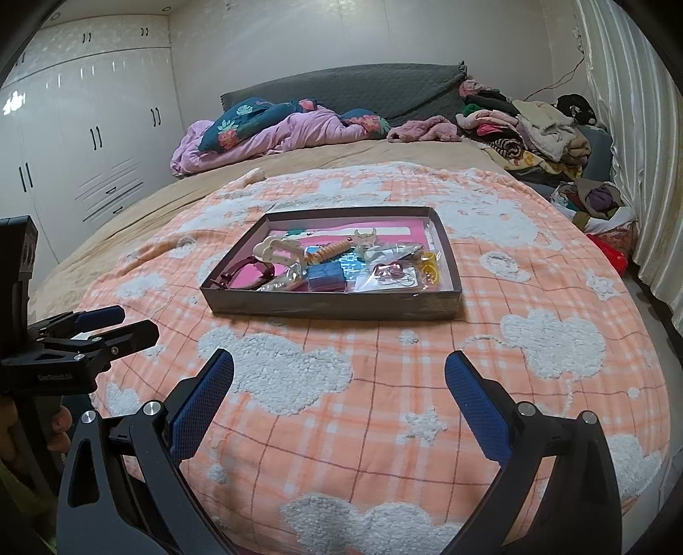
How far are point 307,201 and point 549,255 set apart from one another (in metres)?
0.507

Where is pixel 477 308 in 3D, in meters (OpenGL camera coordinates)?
(0.154, -0.031, -0.262)

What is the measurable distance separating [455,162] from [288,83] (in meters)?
1.767

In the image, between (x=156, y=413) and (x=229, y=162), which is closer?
(x=156, y=413)

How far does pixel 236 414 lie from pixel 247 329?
10.9 centimetres

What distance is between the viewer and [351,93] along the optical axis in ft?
5.545

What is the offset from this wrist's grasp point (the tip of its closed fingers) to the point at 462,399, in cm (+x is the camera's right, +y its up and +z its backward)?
(5.1, -1.3, 3.6)

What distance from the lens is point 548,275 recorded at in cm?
28.2

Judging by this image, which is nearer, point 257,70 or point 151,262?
point 151,262

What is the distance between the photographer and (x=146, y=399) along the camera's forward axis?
0.218 meters

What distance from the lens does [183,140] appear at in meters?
1.467

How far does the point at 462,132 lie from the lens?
1530 millimetres

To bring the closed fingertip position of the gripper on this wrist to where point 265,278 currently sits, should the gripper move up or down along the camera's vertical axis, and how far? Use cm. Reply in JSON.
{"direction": "up", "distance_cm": 4.0}

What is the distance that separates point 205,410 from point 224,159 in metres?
1.718

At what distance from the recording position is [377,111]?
171.6cm

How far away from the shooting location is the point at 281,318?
0.297 metres

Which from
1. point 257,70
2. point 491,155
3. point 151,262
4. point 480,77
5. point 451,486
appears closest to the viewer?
point 451,486

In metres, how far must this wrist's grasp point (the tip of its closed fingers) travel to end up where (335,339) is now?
0.140

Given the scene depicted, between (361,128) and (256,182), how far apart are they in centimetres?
91.1

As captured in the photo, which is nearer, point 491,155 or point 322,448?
point 322,448

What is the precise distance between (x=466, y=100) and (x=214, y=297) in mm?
2023

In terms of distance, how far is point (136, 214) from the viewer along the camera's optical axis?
3.141 feet

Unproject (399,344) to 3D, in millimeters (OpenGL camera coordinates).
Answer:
(59, -63, -248)

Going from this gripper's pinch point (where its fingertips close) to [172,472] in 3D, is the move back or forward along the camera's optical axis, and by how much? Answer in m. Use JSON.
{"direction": "back", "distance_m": 0.088}

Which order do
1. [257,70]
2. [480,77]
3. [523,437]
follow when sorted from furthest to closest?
[257,70] > [480,77] > [523,437]

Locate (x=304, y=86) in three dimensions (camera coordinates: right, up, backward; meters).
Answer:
(-0.287, 1.611, -1.731)

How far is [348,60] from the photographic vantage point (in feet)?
5.417
